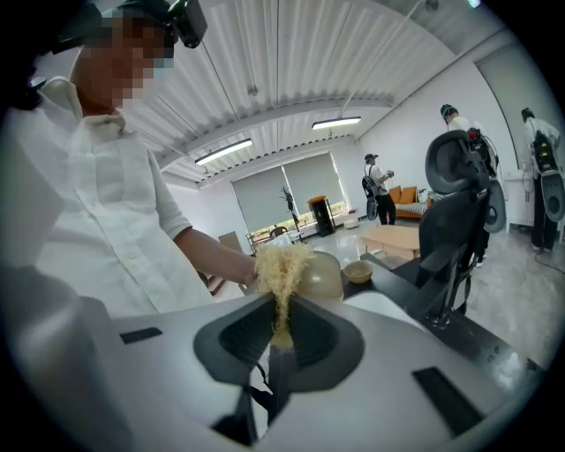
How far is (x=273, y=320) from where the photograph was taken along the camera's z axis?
0.10 m

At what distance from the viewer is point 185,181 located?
327.1 centimetres

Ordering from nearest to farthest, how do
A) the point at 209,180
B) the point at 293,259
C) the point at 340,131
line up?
1. the point at 293,259
2. the point at 340,131
3. the point at 209,180

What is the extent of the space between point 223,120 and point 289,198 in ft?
7.96

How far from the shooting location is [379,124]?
266.0cm

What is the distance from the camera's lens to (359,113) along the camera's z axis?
236.6cm

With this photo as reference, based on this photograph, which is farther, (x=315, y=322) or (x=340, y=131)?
(x=340, y=131)

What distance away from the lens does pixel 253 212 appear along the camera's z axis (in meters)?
4.05

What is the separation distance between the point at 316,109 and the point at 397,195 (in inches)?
115.48

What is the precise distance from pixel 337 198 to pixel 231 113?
3.63m

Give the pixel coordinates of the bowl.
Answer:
[324, 275]

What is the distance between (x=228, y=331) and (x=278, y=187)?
4121mm

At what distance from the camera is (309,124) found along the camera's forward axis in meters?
2.69

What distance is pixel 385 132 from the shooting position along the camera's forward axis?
2605 millimetres

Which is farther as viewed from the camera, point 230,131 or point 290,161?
point 290,161

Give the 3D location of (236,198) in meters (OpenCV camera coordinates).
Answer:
(-1.491, -0.903, 3.969)

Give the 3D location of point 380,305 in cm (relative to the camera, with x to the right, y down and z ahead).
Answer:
(30.1, 24.2, 32.3)

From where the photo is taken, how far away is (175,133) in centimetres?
158.1
